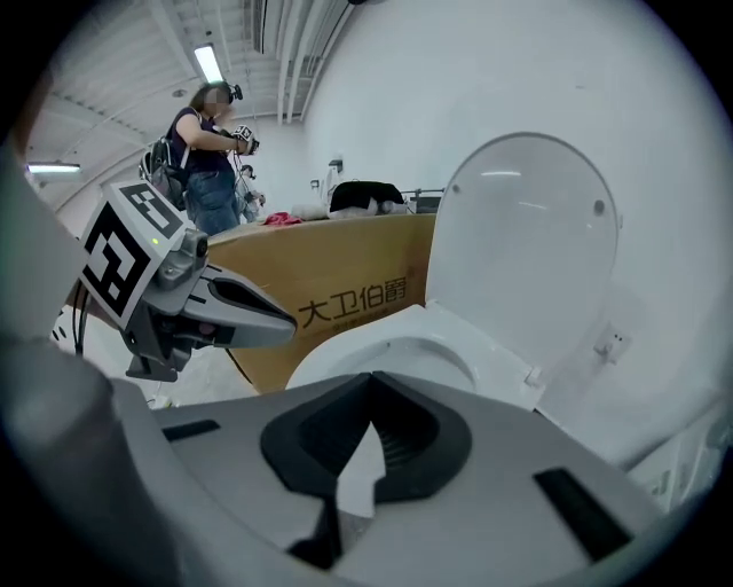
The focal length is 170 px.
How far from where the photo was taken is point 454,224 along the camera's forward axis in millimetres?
356

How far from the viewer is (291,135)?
8.400ft

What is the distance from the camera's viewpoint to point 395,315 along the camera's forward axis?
0.44 m

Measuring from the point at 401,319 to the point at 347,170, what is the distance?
1497 mm

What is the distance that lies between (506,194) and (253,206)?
329.0 cm

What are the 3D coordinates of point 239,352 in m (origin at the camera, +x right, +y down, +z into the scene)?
(-0.374, 0.183, 0.410)

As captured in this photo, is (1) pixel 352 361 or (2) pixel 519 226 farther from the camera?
(1) pixel 352 361

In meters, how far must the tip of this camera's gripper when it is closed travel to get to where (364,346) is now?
0.28

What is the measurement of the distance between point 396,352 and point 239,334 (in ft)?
1.31

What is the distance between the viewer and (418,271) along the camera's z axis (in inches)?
22.24

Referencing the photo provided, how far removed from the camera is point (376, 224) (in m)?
0.43

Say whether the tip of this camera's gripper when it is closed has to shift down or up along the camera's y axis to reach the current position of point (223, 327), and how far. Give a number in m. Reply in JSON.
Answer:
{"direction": "up", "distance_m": 0.028}

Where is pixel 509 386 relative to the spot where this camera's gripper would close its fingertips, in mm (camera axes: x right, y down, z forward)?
(245, 116, 120)

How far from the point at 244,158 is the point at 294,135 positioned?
1080 mm

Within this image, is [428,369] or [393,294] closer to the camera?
[428,369]

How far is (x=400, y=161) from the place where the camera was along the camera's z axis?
0.77 metres

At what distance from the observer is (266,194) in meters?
2.89

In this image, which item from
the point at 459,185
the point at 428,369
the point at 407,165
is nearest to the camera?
the point at 459,185

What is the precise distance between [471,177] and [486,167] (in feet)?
0.12

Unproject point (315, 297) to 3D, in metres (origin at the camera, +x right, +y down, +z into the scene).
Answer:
(-0.144, 0.023, 0.440)

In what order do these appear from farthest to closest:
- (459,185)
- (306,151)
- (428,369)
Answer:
1. (306,151)
2. (428,369)
3. (459,185)

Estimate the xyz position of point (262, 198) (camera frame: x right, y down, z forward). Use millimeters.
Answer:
(-1921, -1602, 2594)

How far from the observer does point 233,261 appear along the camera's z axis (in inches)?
12.00

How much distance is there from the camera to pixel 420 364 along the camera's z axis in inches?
17.83

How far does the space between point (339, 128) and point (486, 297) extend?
1889 millimetres

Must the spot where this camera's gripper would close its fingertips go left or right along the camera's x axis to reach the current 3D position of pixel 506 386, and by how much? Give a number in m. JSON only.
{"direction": "right", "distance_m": 0.241}

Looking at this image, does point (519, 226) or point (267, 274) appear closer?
point (519, 226)
